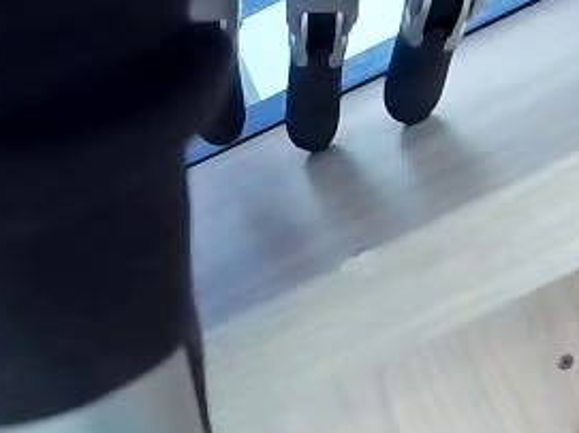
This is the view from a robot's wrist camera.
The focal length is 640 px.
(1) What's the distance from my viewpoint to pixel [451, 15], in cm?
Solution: around 13.5 centimetres
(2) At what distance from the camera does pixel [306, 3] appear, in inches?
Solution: around 5.5 inches
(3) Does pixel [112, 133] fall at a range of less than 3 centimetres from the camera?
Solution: no
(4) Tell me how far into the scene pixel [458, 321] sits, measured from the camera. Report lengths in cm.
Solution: around 11.2 centimetres
